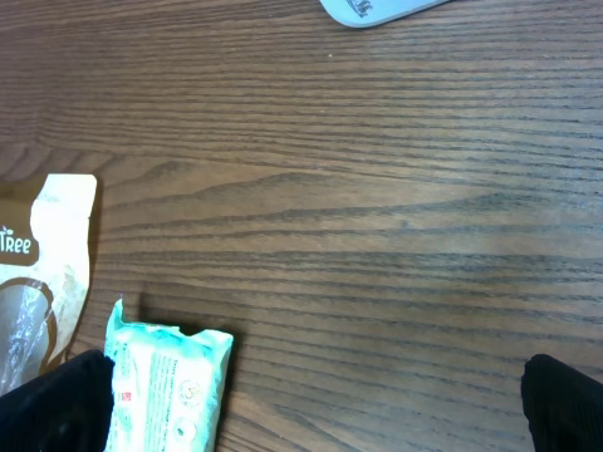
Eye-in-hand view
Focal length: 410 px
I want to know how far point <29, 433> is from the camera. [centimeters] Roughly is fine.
7
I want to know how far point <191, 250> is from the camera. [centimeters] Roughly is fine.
24
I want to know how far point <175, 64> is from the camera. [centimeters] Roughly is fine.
25
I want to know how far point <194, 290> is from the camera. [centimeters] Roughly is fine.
24
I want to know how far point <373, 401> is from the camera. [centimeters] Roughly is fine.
19
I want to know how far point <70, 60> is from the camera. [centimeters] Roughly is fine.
29
